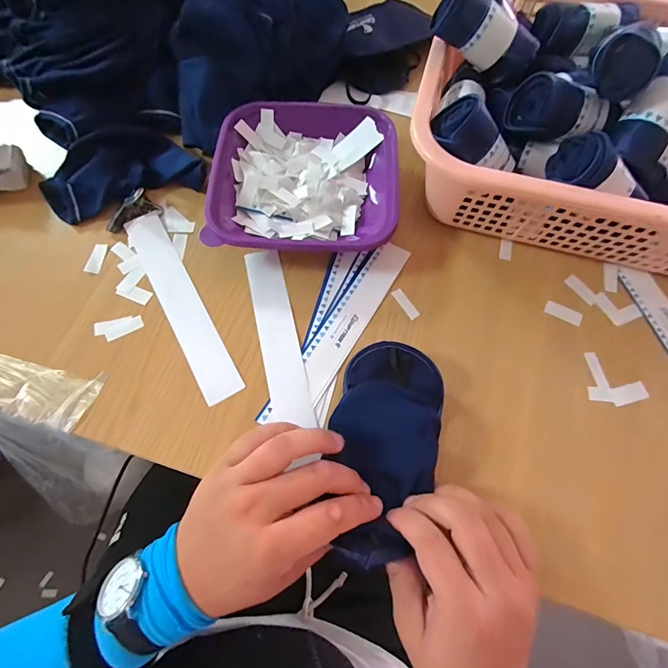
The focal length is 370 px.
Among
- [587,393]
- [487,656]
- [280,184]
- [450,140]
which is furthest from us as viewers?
[280,184]

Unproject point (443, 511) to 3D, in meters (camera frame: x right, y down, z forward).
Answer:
(0.077, 0.125, 0.261)

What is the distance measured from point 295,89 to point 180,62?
12.6cm

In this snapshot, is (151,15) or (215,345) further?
(151,15)

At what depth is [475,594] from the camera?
0.23m

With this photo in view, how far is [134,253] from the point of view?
1.248 ft

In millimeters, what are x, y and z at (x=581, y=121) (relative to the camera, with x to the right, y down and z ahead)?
(208, -179, 312)

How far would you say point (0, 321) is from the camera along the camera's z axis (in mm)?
357

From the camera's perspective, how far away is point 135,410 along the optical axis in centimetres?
32.3

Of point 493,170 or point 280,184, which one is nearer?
point 493,170

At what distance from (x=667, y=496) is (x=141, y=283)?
50.4 cm

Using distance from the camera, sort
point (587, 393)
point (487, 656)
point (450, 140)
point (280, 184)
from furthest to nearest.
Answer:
1. point (280, 184)
2. point (587, 393)
3. point (450, 140)
4. point (487, 656)

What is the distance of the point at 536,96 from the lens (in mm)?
322

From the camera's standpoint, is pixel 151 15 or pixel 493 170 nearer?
pixel 493 170

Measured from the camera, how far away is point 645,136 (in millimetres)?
304

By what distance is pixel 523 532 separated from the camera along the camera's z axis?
10.40 inches

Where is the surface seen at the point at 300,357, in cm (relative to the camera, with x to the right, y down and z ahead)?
(-3.1, 2.2, 34.0)

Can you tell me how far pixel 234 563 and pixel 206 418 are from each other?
119mm

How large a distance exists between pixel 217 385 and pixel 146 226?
0.19 meters

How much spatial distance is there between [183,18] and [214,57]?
0.136ft

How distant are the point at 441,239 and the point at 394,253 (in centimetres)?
5.4

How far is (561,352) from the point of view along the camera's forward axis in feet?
1.14

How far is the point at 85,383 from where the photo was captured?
1.086ft
